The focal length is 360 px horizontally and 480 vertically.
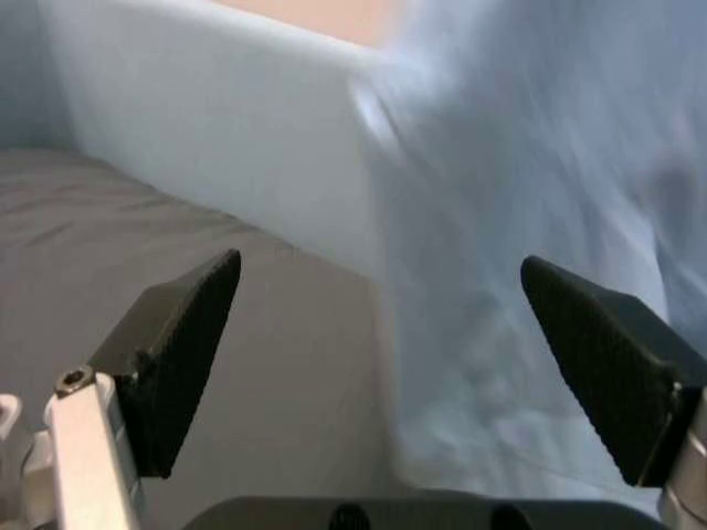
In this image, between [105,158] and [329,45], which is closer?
[329,45]

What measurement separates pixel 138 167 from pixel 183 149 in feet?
0.52

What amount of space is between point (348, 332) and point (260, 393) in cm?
19.5

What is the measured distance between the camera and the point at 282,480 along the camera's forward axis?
408 millimetres

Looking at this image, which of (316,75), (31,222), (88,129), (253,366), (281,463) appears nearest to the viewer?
(281,463)

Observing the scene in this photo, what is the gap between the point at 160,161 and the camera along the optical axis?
963 mm

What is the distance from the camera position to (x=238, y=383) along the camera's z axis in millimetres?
491

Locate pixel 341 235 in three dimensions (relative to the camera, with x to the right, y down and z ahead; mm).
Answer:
(-20, -56, 865)

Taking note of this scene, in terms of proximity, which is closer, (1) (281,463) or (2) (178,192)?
(1) (281,463)

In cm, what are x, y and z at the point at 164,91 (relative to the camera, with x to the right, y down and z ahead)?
(-47.9, -33.9, 92.1)

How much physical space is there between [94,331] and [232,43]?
590 mm

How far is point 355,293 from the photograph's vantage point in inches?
29.83

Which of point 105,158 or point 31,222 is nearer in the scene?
point 31,222

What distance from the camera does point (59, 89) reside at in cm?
100.8

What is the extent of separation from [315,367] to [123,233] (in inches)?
17.54

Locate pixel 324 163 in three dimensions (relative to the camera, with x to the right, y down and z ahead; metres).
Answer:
(-0.061, -0.181, 0.845)

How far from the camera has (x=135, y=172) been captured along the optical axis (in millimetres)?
992

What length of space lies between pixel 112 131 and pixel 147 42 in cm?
22.2

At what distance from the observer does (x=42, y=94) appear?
98.8cm

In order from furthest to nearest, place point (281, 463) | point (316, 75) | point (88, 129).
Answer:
point (88, 129), point (316, 75), point (281, 463)

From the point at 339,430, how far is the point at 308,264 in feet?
1.25

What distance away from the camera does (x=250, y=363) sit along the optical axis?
1.718 feet

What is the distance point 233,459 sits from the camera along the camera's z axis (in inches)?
16.23
